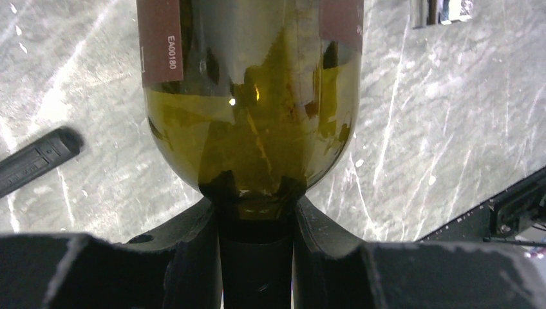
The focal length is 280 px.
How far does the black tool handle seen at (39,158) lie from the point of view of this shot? about 0.159 m
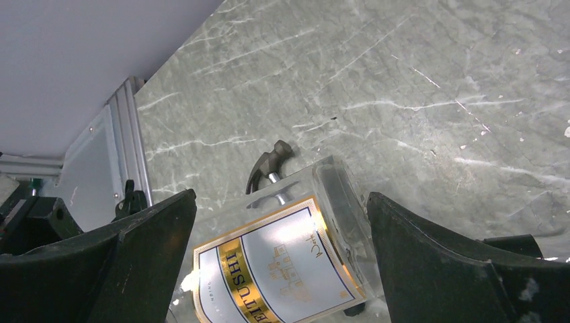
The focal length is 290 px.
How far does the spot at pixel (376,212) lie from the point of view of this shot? about 0.129 m
